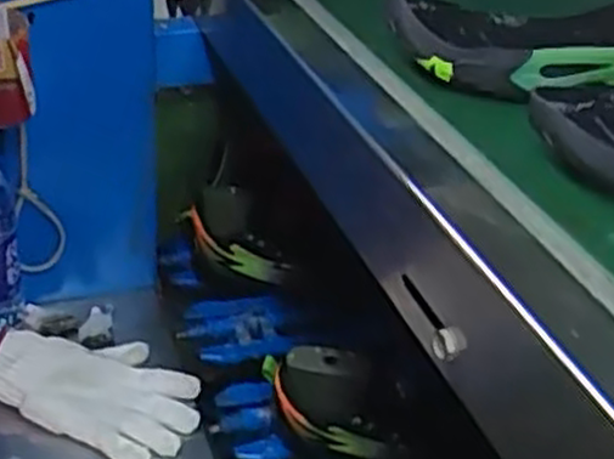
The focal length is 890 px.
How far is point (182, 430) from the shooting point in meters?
0.817

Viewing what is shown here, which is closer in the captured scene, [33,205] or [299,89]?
[299,89]

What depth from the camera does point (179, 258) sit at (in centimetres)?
107.6

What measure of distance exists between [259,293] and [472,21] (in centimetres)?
47.9

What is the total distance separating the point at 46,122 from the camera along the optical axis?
3.222 ft

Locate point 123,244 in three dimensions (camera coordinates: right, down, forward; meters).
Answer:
(-0.215, 0.018, 1.031)

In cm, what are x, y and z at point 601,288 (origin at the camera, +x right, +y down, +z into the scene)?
(13.1, 2.6, 41.8)

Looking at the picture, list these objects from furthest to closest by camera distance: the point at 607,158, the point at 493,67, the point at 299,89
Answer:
the point at 299,89 > the point at 493,67 > the point at 607,158

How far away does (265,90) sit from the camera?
687 mm

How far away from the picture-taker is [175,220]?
3.417ft

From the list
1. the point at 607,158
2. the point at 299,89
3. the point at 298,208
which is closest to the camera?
the point at 607,158

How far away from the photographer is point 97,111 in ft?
3.086

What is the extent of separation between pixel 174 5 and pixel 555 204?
494mm

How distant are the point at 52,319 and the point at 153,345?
0.390ft

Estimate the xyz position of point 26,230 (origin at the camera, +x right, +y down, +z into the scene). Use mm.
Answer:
(-286, 1, 889)

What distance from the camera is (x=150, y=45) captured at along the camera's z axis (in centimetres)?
86.1

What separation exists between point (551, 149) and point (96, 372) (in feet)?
1.696

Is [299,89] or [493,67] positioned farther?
[299,89]

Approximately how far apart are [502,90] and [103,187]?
1.839ft

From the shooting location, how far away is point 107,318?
932 millimetres

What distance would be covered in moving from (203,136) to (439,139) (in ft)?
1.619

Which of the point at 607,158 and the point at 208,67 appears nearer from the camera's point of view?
the point at 607,158

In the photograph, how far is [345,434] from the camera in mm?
812
